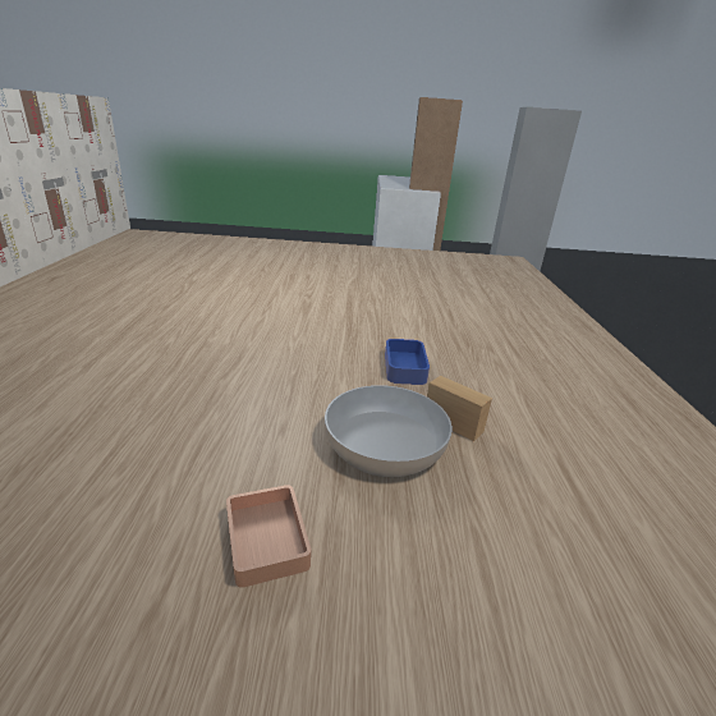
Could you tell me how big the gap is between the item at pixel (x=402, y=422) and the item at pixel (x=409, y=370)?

6.4 centimetres

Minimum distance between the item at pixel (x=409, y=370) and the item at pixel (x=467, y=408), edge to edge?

5.9 centimetres

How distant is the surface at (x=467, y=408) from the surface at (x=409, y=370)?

12.5 centimetres

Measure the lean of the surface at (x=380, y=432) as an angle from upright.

90 deg

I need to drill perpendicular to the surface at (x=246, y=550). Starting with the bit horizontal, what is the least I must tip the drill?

90 deg

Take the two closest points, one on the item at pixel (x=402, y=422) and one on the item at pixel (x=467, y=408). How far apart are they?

0.5 centimetres

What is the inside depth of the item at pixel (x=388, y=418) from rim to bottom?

3.1 centimetres

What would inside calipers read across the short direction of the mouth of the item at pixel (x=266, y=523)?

5.4 centimetres

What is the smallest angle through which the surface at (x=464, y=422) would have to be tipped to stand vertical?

0 deg

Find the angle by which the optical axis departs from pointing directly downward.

62 deg

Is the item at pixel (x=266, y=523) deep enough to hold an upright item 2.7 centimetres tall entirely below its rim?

no

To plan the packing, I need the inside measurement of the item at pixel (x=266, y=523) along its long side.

7.4 centimetres

